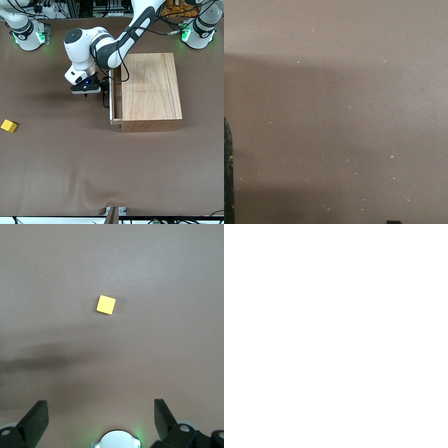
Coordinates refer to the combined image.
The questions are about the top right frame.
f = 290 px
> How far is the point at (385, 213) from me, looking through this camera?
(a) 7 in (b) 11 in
b
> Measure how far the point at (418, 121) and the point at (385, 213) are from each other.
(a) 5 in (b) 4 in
b
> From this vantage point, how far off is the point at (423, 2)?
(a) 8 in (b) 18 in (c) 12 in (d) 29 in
c
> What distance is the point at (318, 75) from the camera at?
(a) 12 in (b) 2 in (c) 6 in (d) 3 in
a
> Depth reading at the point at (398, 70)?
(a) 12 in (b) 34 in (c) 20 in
a
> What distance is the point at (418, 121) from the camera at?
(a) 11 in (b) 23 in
a
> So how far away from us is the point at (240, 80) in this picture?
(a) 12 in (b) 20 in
a
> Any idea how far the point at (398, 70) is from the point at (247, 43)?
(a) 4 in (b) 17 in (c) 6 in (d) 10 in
c
